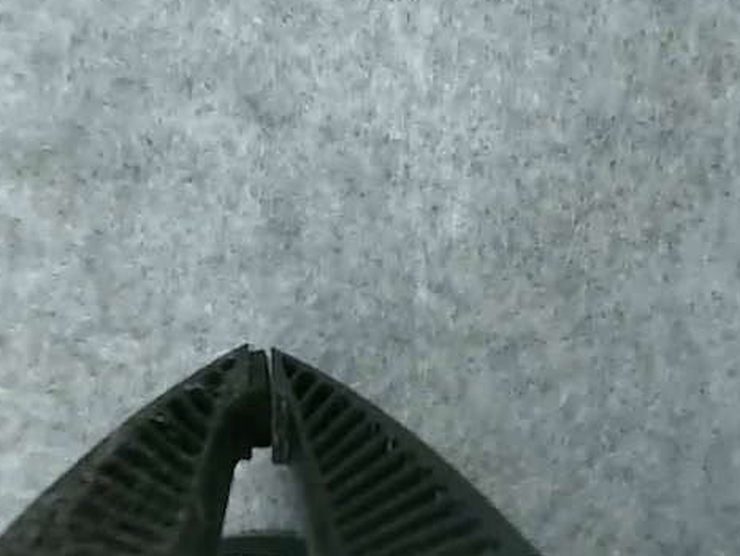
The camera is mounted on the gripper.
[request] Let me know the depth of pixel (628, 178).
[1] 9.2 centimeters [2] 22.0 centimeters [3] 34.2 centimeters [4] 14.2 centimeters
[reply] [4]
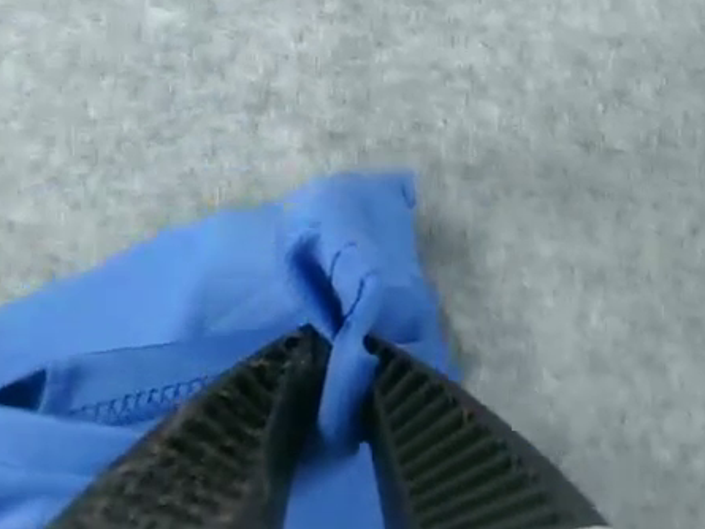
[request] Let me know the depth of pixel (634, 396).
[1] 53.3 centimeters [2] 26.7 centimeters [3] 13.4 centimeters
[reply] [2]
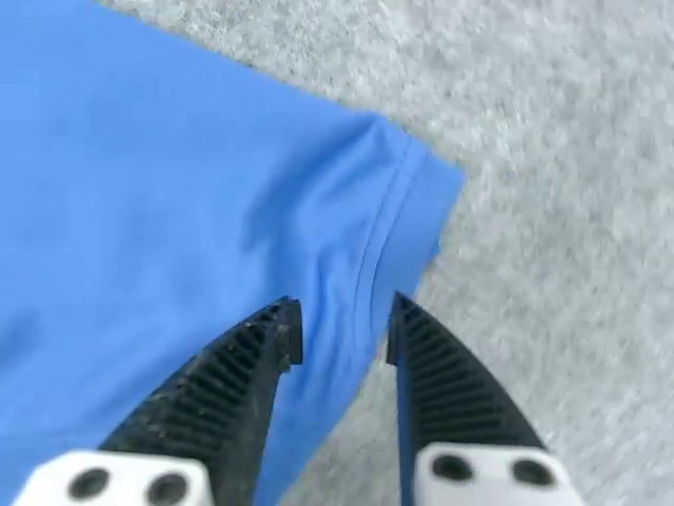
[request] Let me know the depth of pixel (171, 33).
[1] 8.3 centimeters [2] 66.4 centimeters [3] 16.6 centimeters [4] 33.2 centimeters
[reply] [3]
